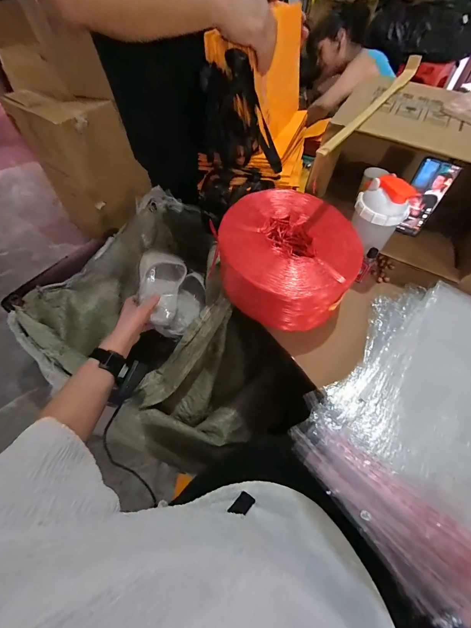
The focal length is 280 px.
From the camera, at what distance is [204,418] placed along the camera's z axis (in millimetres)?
685

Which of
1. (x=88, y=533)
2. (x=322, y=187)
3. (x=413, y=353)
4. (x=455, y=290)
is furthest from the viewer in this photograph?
(x=322, y=187)

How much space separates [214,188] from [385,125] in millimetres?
378

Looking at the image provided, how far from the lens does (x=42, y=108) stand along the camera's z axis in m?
1.16

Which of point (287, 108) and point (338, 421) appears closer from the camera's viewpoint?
point (338, 421)

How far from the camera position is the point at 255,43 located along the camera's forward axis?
0.50 m

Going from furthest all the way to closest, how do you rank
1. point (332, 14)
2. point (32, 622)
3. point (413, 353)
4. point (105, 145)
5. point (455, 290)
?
point (332, 14), point (105, 145), point (455, 290), point (413, 353), point (32, 622)

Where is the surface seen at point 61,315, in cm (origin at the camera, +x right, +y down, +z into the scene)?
(-46.5, 0.3, 73.3)

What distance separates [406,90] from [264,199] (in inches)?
15.69

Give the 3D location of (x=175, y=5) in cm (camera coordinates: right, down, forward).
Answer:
(-10.0, -50.7, 44.2)

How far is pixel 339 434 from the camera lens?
443mm

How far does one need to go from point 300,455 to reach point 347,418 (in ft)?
0.32

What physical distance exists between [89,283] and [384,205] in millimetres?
758

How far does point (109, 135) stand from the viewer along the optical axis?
4.187 ft

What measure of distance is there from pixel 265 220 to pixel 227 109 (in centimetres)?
27.5

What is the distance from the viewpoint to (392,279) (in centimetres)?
77.4

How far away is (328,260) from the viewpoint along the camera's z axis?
0.51 metres

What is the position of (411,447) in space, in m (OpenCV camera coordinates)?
(0.265, 0.201, 0.420)

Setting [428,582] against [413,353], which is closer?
[428,582]

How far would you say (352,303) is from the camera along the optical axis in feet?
1.91

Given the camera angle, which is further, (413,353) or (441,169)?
(441,169)

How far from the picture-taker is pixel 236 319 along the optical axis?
747 millimetres

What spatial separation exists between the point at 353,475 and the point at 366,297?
0.33 meters
